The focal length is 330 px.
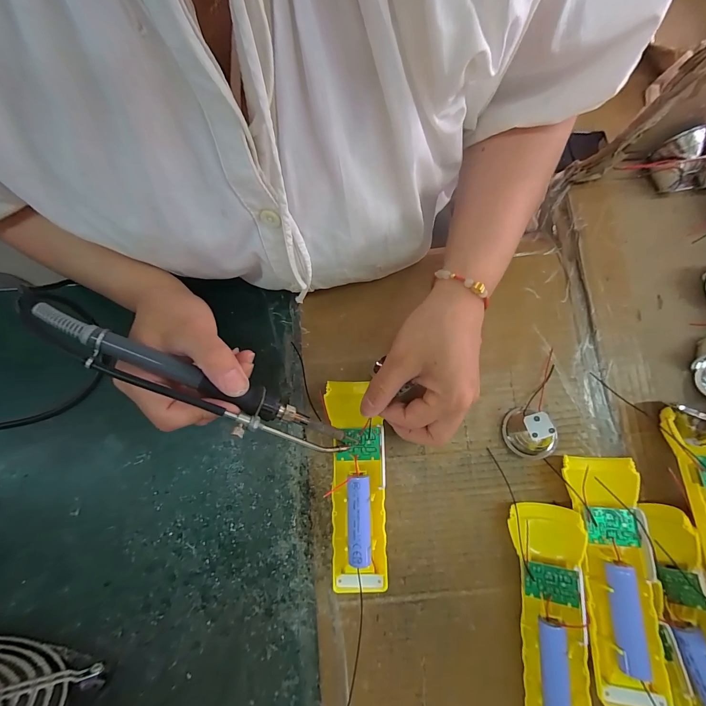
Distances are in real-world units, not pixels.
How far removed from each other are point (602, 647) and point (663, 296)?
0.936 ft

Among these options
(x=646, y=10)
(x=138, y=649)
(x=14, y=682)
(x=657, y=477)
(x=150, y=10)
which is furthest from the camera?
(x=657, y=477)

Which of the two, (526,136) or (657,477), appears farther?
(657,477)

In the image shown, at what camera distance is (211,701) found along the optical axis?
23.8 centimetres

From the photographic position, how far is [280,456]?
0.945 ft

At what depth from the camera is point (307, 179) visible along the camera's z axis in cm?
19.3

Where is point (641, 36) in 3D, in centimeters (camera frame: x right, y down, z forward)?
(15.9, -17.4, 18.6)

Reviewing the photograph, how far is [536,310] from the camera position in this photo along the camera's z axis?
0.310 metres

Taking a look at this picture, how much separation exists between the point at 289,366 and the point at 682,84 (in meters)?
0.346

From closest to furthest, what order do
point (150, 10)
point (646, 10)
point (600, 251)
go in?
1. point (150, 10)
2. point (646, 10)
3. point (600, 251)

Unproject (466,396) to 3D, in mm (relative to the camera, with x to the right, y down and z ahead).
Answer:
(76, 30, 220)

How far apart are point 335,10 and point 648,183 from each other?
0.324 metres

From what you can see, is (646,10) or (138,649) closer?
(646,10)

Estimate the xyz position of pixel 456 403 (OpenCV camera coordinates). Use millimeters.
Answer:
(69, 34, 220)

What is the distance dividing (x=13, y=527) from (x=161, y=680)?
165mm

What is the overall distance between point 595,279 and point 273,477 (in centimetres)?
33.8

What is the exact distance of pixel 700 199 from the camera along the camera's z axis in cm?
30.5

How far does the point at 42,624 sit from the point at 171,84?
368mm

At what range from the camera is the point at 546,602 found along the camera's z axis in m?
0.234

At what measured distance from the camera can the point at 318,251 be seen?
23.8cm

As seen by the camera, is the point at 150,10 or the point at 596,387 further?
the point at 596,387

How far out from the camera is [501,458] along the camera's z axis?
0.930ft

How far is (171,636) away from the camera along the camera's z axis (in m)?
0.248
